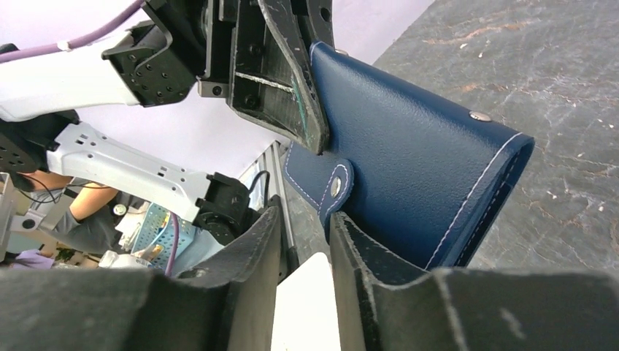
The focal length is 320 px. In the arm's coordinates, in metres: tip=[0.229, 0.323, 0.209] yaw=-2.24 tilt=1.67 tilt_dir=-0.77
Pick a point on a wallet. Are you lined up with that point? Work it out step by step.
Wallet: at (417, 168)
Going straight down, the gripper lands at: (479, 333)
Gap right in the picture ≈ 0.058 m (measured in the arm's xy plane; from this camera angle, the point appears left of the landing spot)
Gap up in the picture ≈ -0.019 m (measured in the arm's xy plane; from this camera angle, the point appears above the landing spot)
Picture right, in the arm's axes = (cos(yaw), sin(yaw)) = (cos(-2.24), sin(-2.24)) = (-0.620, -0.784)
Picture up, in the arm's axes = (-sin(yaw), cos(yaw)) = (0.784, -0.620)
Move = gap right × picture right + gap up × picture up = 0.058 × (-0.620, -0.784) + (-0.019) × (0.784, -0.620) = (-0.051, -0.034) m
Target = tip + move = (0.229, 0.323) + (-0.051, -0.034) = (0.178, 0.289) m
Length of the move = √((-0.051)² + (-0.034)²) = 0.061 m
Lined up (within 0.02 m)? 0.061 ≥ 0.02, so no
